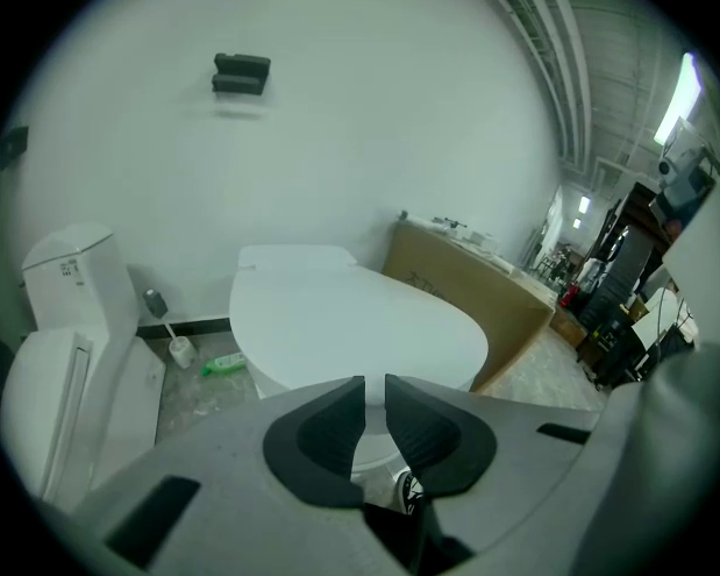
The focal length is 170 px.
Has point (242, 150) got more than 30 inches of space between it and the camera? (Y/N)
N
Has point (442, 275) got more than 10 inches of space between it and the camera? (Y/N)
Y
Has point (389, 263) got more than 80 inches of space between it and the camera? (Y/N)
N
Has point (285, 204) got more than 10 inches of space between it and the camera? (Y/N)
Y
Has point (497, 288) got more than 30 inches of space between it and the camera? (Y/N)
N
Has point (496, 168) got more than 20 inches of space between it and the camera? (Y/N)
Y
